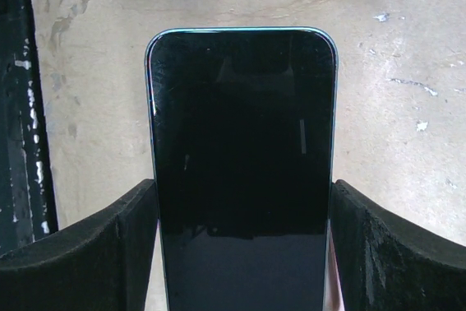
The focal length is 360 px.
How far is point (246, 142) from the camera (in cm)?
13.8
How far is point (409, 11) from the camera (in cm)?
21.6
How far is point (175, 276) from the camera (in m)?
0.15
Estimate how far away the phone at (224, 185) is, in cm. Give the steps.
Actual span ≈ 6.9 cm
Endpoints: (156, 185), (330, 185)
Span in the image = 330 - 156 = 174 px
Distance = focal length · actual span / span in the image = 360 · 6.9 / 174 = 14.3 cm
